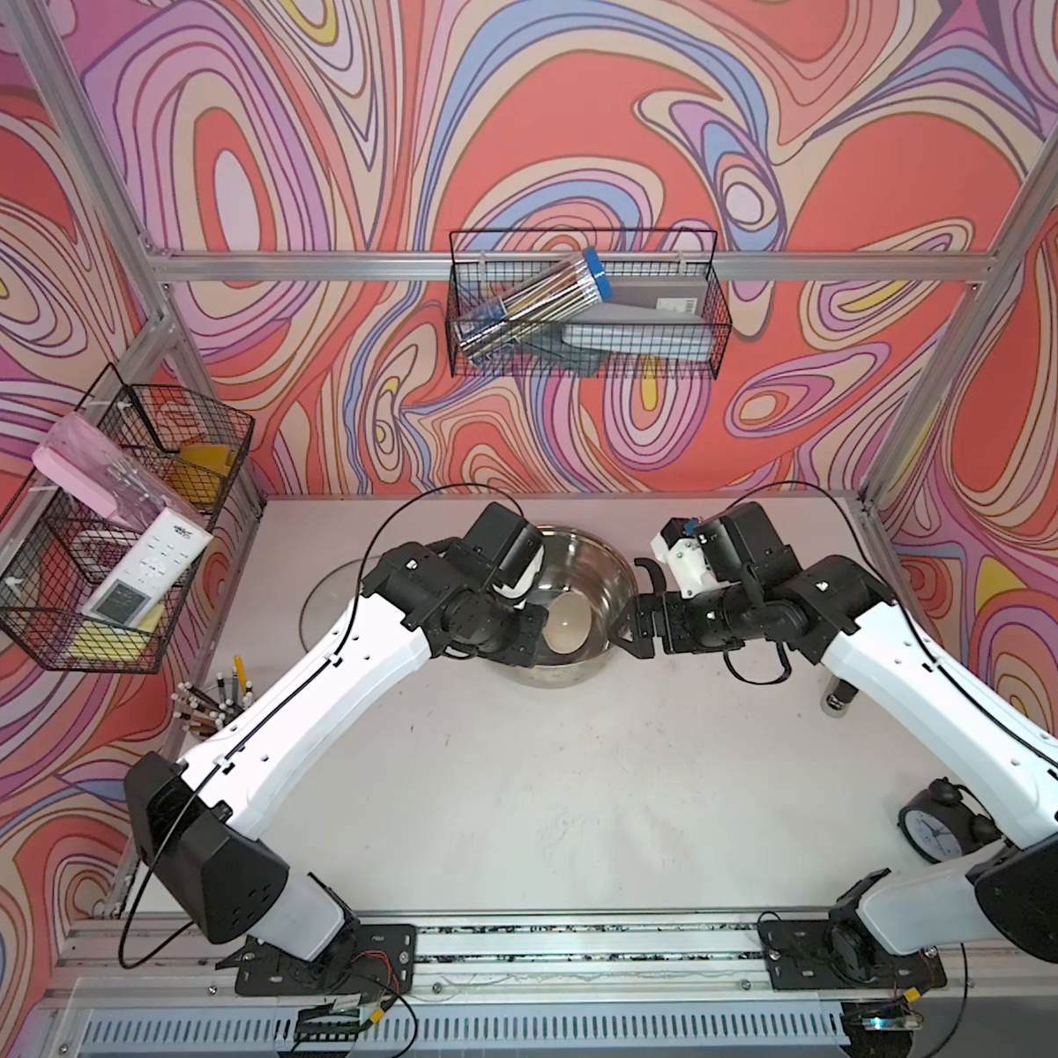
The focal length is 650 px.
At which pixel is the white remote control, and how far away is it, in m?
(161, 554), 0.693 m
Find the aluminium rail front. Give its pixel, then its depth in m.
(678, 988), 0.741 m
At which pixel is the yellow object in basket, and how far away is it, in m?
(198, 469), 0.792 m
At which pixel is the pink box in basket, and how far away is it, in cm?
(85, 457), 68.5 cm
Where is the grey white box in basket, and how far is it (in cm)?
(663, 316), 90.0 cm
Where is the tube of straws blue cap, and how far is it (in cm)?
(580, 284), 78.8 cm
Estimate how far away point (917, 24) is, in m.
0.731
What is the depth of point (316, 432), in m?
1.157
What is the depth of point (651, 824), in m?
0.851
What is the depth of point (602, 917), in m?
0.795
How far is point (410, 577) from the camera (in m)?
0.510
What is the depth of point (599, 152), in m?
0.837
